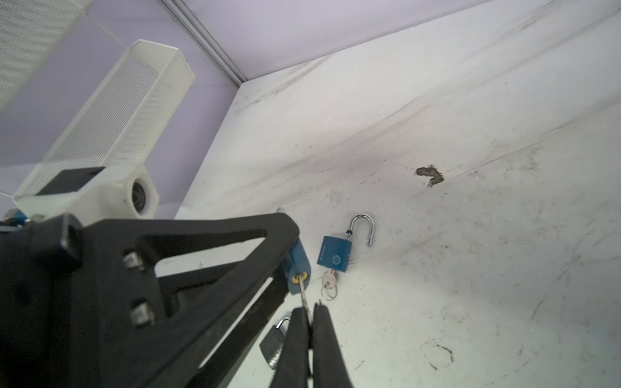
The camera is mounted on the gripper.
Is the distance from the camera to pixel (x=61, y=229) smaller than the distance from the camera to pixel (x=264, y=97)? yes
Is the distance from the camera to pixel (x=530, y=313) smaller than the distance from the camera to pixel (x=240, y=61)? yes
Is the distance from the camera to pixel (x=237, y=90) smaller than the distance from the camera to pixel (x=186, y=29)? no
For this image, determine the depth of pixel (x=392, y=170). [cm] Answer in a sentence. The depth is 30.0 cm.
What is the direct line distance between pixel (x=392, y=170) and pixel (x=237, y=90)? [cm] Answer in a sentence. I'd say 58.1 cm.
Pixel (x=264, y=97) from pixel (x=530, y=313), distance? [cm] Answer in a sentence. I get 56.3 cm.
